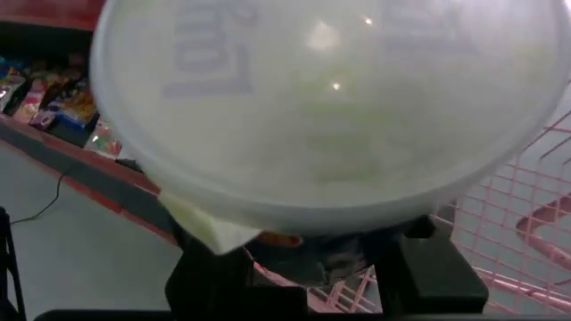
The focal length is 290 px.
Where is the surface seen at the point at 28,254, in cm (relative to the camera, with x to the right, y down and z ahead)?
(-113.8, 41.5, 131.1)

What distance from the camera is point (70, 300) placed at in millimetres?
1128

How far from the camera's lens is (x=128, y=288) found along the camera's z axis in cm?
107.7

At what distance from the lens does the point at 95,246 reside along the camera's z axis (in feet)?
4.02

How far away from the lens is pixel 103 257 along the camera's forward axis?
1.19 metres

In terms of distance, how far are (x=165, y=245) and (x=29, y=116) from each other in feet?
2.02

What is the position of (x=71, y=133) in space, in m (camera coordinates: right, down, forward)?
(-0.595, -0.080, 0.824)

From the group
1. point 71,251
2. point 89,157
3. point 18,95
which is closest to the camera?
point 89,157

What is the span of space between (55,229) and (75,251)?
0.20 m

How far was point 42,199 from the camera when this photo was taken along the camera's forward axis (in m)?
1.45

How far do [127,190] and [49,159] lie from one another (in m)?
0.60

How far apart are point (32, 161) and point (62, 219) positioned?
0.50m

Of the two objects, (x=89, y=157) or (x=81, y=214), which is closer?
(x=89, y=157)

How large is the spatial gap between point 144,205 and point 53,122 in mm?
419

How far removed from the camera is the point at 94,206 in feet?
4.39

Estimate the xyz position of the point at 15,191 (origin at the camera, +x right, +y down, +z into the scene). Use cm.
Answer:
(-139.1, 15.4, 152.6)

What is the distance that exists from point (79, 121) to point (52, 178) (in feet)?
3.17

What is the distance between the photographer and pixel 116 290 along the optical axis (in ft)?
3.57

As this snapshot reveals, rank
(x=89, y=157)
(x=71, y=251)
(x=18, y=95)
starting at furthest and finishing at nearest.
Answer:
(x=71, y=251) > (x=18, y=95) > (x=89, y=157)

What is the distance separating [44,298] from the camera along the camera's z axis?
117.1 centimetres

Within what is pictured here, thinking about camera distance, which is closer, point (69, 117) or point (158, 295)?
point (69, 117)

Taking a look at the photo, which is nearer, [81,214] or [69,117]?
[69,117]

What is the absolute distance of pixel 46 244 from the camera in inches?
51.64
